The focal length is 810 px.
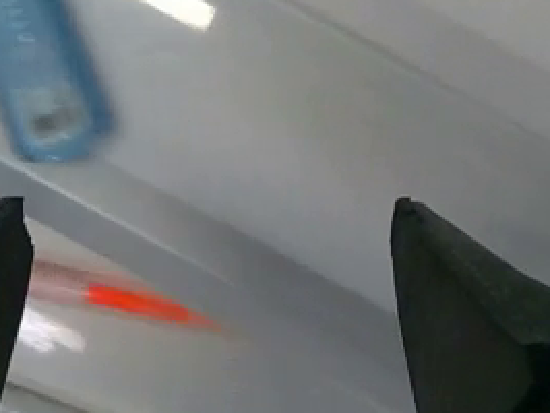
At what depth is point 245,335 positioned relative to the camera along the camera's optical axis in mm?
240

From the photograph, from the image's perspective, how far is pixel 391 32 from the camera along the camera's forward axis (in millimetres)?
222

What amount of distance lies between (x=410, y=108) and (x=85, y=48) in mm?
92

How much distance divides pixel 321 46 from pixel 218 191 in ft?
0.16

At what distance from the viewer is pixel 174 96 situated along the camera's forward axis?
0.739 feet

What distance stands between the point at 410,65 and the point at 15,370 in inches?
5.69

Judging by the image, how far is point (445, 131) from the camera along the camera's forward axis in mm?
229

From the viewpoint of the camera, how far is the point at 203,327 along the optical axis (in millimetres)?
239

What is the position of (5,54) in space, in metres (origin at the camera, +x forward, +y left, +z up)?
(0.209, 0.071, 0.040)

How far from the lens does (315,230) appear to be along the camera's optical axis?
234 millimetres

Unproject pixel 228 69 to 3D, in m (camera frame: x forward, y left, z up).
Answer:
(0.224, 0.013, 0.039)

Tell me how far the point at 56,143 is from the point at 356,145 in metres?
0.08

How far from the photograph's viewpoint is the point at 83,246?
23.4 cm

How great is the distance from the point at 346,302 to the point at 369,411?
3.4cm

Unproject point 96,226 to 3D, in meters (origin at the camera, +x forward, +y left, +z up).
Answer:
(0.232, 0.051, -0.005)

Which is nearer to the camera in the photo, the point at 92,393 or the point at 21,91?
the point at 21,91

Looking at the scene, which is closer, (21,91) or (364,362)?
(21,91)

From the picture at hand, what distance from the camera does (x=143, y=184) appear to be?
230mm

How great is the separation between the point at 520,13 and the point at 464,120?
3.3 centimetres

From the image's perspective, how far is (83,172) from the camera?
0.747 feet

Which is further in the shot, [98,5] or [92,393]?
[92,393]
